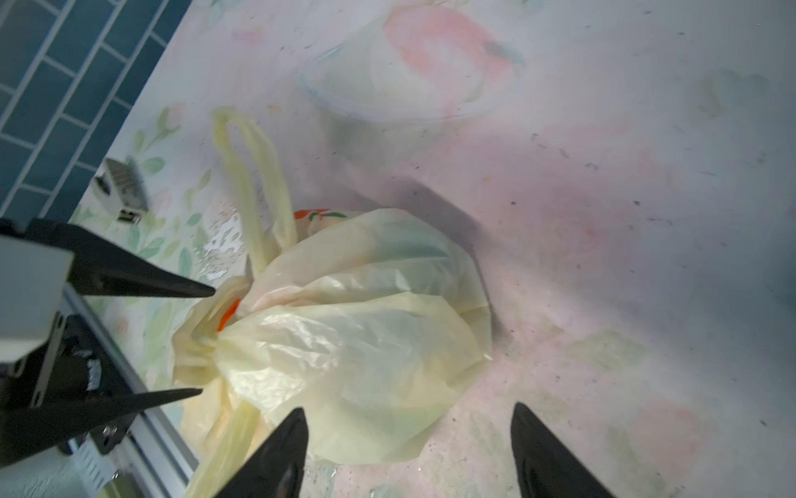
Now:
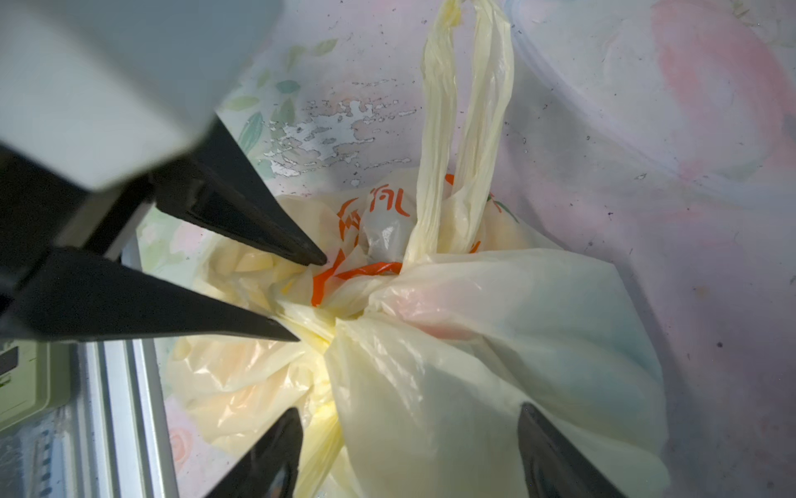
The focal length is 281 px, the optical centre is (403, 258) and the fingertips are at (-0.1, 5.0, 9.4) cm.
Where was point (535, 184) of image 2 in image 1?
[365, 180]
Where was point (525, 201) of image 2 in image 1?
[360, 196]
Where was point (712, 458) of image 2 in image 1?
[541, 272]
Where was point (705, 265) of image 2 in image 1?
[483, 161]
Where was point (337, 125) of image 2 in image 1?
[235, 223]
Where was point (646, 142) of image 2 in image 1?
[417, 111]
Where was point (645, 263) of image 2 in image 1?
[450, 184]
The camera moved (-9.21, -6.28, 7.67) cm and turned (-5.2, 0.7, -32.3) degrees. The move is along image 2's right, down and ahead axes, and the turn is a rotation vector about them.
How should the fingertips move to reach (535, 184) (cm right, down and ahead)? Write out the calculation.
Same point in image 1: (365, 180)
Lens distortion: small
With the camera's turn undone = (365, 180) rotated by (5.2, -0.7, 32.3) degrees = (417, 143)
Parallax in x = 417 - 535 = -118 px
Pixels from centre = 417 - 403 = 14 px
Depth = (focal length * move right - pixels from centre * move ahead) / parallax = (281 * (-9.21) - 14 * 7.67) / (-118) = (-2588.01 - 107.38) / (-118) = -2695.39 / (-118) = 22.8 cm
Right of the camera ≈ 10.7 cm
Down from the camera ≈ -5.7 cm
From the fingertips = (right, down, depth) - fingertips = (10.7, -5.7, 22.8) - (-0.1, 5.0, 9.4) = (10.8, -10.7, 13.4) cm
Between the fingers? no
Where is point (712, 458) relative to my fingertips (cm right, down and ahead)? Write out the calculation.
Same point in image 1: (541, 272)
Lens distortion: small
With the camera's turn undone = (541, 272) rotated by (5.2, -0.7, 32.3) degrees = (514, 317)
Parallax in x = 514 - 712 = -198 px
Pixels from centre = 514 - 403 = 111 px
Depth = (focal length * move right - pixels from centre * move ahead) / parallax = (281 * (-9.21) - 111 * 7.67) / (-198) = (-2588.01 - 851.37) / (-198) = -3439.38 / (-198) = 17.4 cm
Right of the camera ≈ 19.3 cm
Down from the camera ≈ 11.6 cm
From the fingertips = (right, down, depth) - fingertips = (19.3, 11.6, 17.4) - (-0.1, 5.0, 9.4) = (19.4, 6.6, 8.0) cm
Between the fingers? no
